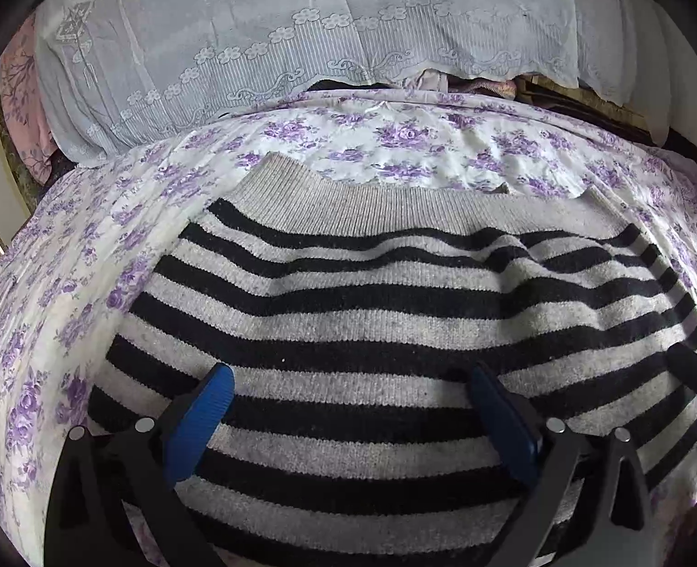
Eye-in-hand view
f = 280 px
Prompt: What distance separates the floral sheet @ (398,139) from the camera? Answer in a sentence.
Response: Relative to the camera, the floral sheet @ (398,139) sits at a depth of 327mm.

Prompt: What is the distance between the camera and the black-and-grey striped knit sweater @ (353,308)? Answer in a sentence.
Response: In this image, the depth of the black-and-grey striped knit sweater @ (353,308) is roughly 126mm.

Prompt: How far is pixel (489,201) from me, looking through this camera? Answer in a sentence.
Response: The camera's distance to pixel (489,201) comes out to 188mm.

Prompt: Can you tell me whether pixel (222,399) or pixel (387,62) is closer to the camera? Answer in a sentence.
Response: Weighing pixel (222,399) against pixel (387,62) for camera distance, the nearer is pixel (222,399).

Prompt: Checking: how far is pixel (377,458) from my camera right now? Answer in a sentence.
Response: The camera is separated from pixel (377,458) by 83mm.

Prompt: What's the distance from my viewpoint to pixel (327,262)? Answer in a sentence.
Response: The camera is separated from pixel (327,262) by 157mm.

Prompt: distance the black-and-grey striped knit sweater @ (353,308) and the floral sheet @ (398,139)
Answer in a sentence.
Response: The floral sheet @ (398,139) lies at a distance from the black-and-grey striped knit sweater @ (353,308) of about 290mm.

Prompt: Distance of pixel (361,372) from the lens? Answer in a sentence.
Response: In camera coordinates, pixel (361,372) has a depth of 106mm.

